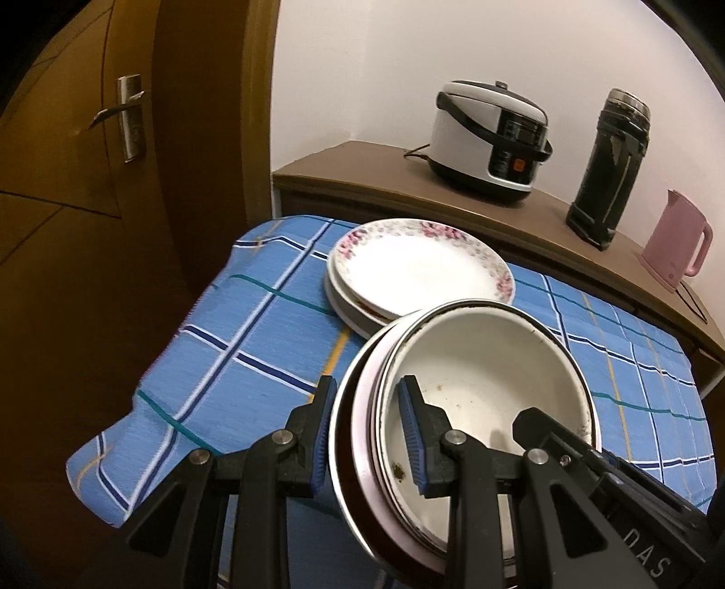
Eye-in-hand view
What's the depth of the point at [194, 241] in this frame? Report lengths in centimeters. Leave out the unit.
44.6
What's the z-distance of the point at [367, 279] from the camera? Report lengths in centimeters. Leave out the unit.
28.0
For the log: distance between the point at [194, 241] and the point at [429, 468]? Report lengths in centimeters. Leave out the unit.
53.9
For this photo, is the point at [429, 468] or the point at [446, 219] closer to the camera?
point at [429, 468]
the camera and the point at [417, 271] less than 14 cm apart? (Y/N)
N
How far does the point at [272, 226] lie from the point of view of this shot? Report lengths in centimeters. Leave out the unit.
37.1
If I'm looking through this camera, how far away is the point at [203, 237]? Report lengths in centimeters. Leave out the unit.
43.2
